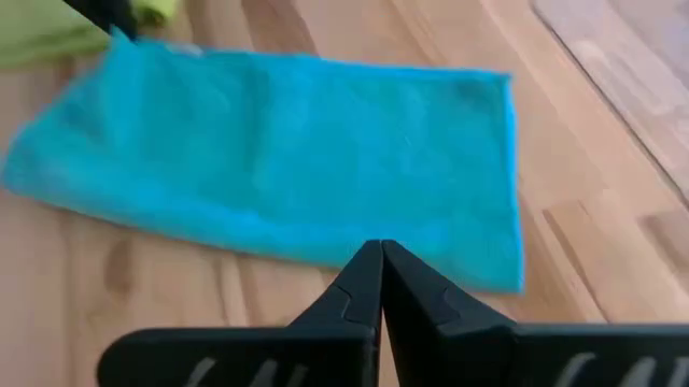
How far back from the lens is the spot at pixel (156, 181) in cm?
The camera is 21.2 cm from the spot at pixel (156, 181).
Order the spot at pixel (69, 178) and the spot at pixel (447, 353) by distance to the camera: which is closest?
Closer: the spot at pixel (447, 353)
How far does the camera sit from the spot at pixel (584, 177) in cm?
Around 20.5 cm.
